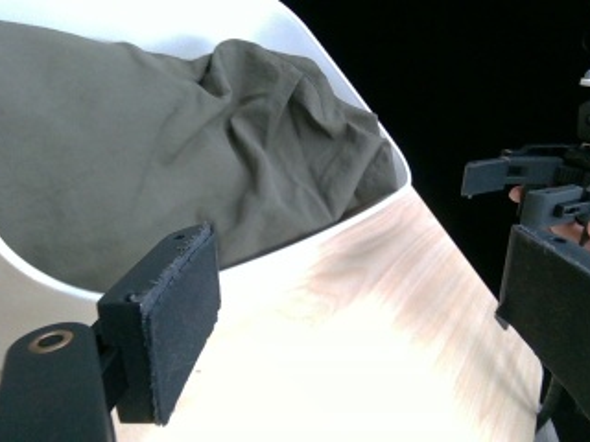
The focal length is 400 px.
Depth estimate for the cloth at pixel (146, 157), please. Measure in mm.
It's about 183 mm away.
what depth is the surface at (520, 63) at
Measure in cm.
The depth is 104.3 cm.
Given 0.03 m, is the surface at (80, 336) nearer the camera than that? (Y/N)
N
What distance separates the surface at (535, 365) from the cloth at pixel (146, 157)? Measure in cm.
Estimated: 50.1 cm.
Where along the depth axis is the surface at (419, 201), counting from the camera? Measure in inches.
Its depth is about 20.7 in.
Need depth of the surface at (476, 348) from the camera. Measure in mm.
Depth: 407 mm.
